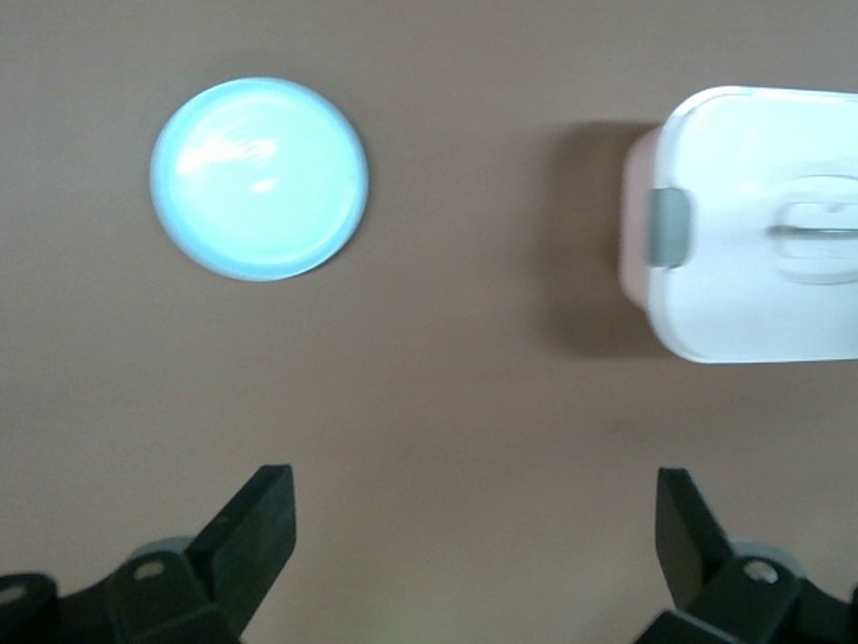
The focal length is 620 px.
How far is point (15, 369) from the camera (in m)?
0.564
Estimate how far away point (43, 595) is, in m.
0.098
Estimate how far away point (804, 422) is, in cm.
74.9
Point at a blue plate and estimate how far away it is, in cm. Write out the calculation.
Location: (259, 166)
Endpoints: (151, 179), (367, 179)
Span in the image = 367 - 151 = 216 px
Real span: about 19.2 cm
Distance = focal length * real span / span in the image = 620 * 19.2 / 216 = 55.1 cm
